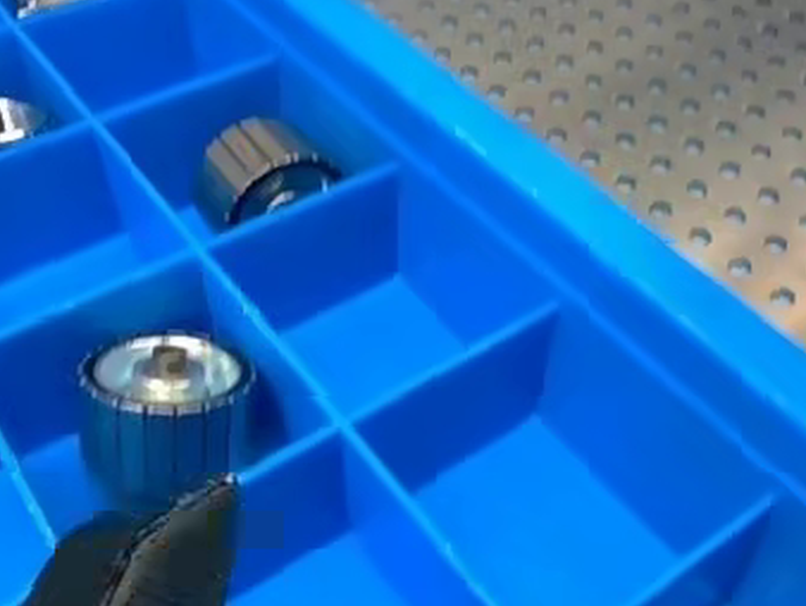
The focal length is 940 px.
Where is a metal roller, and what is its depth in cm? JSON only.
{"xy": [163, 428], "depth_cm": 16.9}
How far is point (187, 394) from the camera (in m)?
0.178
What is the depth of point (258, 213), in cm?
21.7
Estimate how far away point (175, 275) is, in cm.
19.2
